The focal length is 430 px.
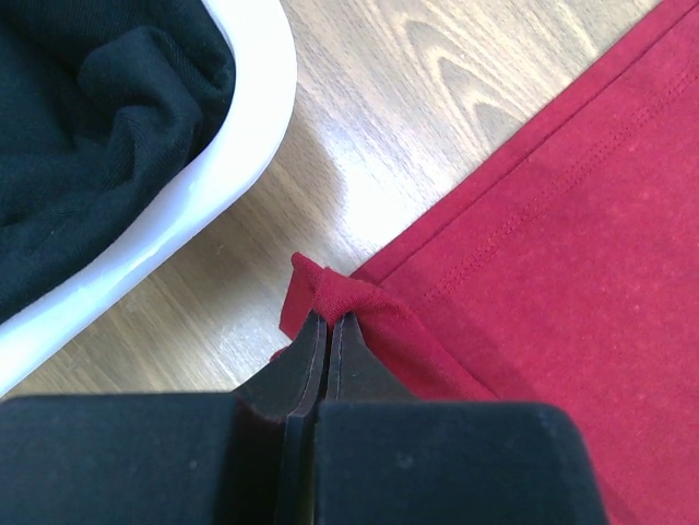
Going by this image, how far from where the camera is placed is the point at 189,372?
0.674 feet

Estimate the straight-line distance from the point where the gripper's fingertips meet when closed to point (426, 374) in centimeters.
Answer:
6.4

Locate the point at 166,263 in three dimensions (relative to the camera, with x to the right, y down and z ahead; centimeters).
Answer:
(-9.0, -0.2, 20.6)

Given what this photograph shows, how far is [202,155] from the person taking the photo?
0.326ft

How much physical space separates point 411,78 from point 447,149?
3.8 centimetres

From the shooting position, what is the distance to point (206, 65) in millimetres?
107

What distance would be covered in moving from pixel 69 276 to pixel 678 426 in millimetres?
250

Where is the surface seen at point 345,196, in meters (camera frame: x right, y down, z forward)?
(-0.003, -0.034, 0.202)

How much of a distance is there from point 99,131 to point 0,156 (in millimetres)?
33

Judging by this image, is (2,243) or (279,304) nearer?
(2,243)

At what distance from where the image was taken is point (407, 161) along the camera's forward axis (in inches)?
7.92

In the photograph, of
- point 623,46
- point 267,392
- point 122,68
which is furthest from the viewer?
point 623,46

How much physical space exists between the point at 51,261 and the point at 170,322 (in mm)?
122

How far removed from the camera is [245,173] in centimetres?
10.0

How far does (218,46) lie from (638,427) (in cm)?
23.2

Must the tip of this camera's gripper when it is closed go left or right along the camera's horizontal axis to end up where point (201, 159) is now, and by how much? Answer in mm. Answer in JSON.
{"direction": "left", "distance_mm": 29}

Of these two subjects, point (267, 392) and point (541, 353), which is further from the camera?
point (541, 353)

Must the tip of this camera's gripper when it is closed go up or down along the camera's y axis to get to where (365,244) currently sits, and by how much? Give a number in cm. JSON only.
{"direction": "up", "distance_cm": 3.0}

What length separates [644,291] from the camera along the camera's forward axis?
19.9 centimetres

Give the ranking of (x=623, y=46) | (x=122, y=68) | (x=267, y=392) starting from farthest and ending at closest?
(x=623, y=46) → (x=122, y=68) → (x=267, y=392)

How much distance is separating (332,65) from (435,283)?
0.115m

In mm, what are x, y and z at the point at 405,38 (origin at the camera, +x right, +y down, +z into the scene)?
(25, -108, 201)

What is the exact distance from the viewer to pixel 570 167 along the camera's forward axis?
197 millimetres

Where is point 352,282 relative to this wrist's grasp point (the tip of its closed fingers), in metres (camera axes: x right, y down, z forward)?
(0.006, -0.013, 0.004)

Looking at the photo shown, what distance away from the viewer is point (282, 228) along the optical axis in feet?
0.668

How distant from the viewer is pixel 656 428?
0.652 feet

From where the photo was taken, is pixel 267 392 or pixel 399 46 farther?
pixel 399 46
